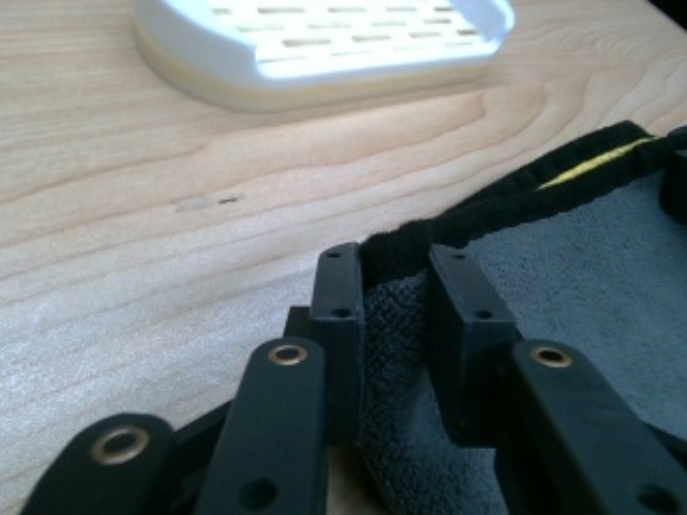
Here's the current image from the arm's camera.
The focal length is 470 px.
- Tell me how far into the scene point x=157, y=393 sits, measured from the camera. [cm]
- about 9.8 centimeters
- Estimate how far point x=132, y=136 lies from point x=602, y=39 in the physical scene. [cm]
- about 32.1 centimeters
- Camera distance of point x=655, y=314 in cm?
- about 15.5 centimeters
- Quick one: depth of point x=132, y=136 in cm?
- about 13.3 centimeters
- Find how much deeper point x=426, y=179 is than point x=469, y=413 in this image. [cm]
- about 9.0 centimeters
